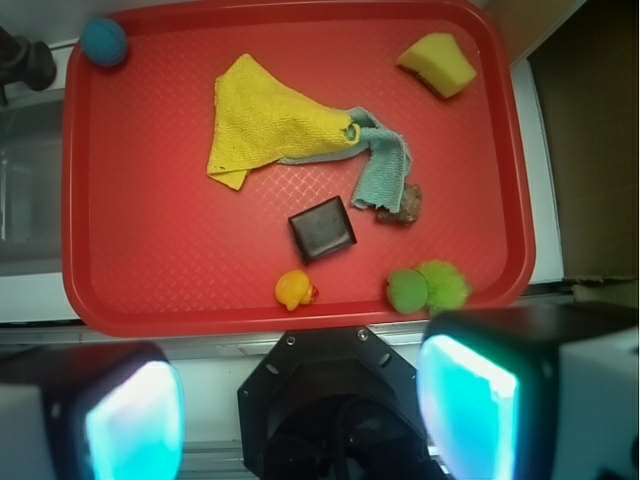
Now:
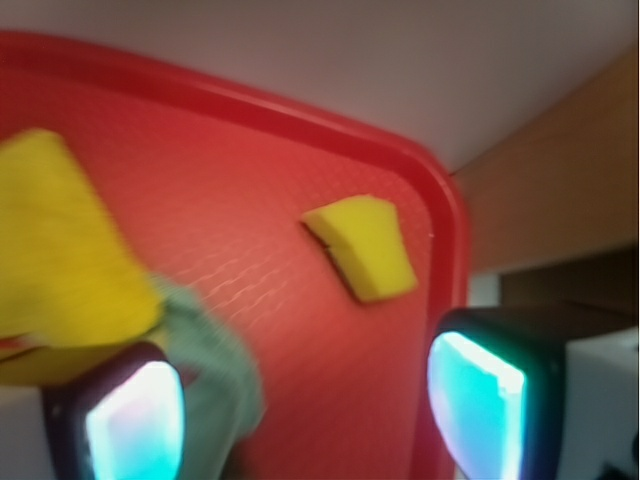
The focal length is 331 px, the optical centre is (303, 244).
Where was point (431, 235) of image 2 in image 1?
[478, 52]
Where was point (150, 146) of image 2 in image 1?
[298, 49]
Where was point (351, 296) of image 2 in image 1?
[438, 99]
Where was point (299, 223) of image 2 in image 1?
[396, 66]
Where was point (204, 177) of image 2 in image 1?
[333, 56]
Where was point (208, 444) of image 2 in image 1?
[389, 176]
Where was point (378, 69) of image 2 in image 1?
out of view
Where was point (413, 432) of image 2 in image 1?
[496, 167]
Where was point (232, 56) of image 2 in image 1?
out of view
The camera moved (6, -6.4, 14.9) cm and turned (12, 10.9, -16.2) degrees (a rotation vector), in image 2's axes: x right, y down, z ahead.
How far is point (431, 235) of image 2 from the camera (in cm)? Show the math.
Same point in image 1: (478, 52)
Lens distortion: too large to triangulate
Depth: about 20.5 cm
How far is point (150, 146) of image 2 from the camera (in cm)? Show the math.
Same point in image 1: (298, 49)
Lens distortion: small
Without the rotation = (298, 49) rotated by (-12, -10.9, 16.2) degrees = (279, 129)
Disparity in x = 279 - 150 = 129 px
Pixels from centre = 279 - 303 = -24 px
Depth = (focal length * move right - pixels from centre * move ahead) / disparity = (331 * 6 - (-24) * 14.9) / 129 = (1986 - (-357.6)) / 129 = 2343.6 / 129 = 18.2 cm
